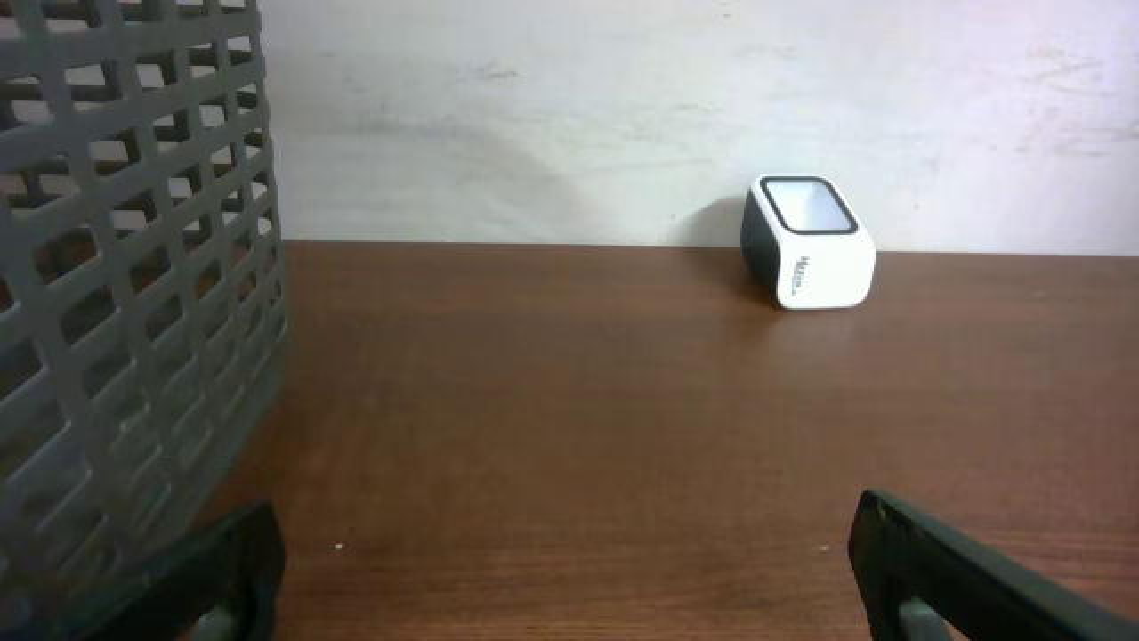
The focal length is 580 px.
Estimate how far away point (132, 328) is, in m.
0.22
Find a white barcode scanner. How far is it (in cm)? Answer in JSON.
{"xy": [810, 241], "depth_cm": 50.1}
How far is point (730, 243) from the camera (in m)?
0.64
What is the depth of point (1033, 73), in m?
0.56
